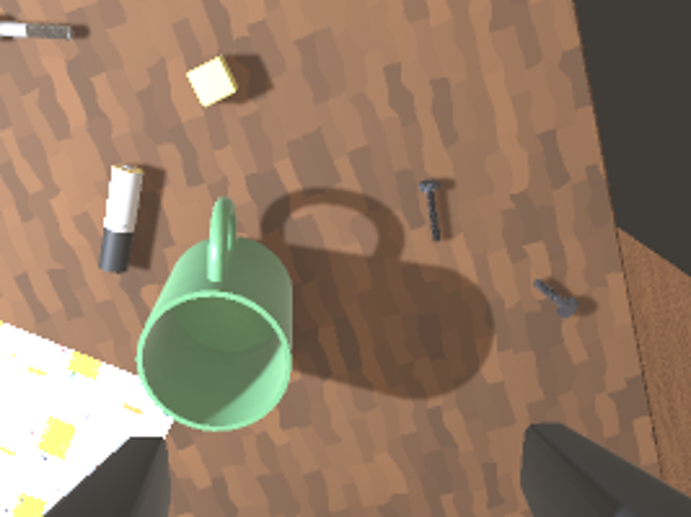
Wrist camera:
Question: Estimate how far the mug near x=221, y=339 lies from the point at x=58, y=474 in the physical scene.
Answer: 16.4 cm

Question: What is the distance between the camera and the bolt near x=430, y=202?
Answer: 47.1 cm

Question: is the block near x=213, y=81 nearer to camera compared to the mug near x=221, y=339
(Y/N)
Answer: Y

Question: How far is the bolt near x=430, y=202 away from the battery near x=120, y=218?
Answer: 18.9 cm

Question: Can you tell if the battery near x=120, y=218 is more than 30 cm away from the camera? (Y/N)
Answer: Y

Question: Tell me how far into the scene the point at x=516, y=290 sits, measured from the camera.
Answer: 50.0 cm

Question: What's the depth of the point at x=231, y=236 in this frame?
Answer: 44.9 cm

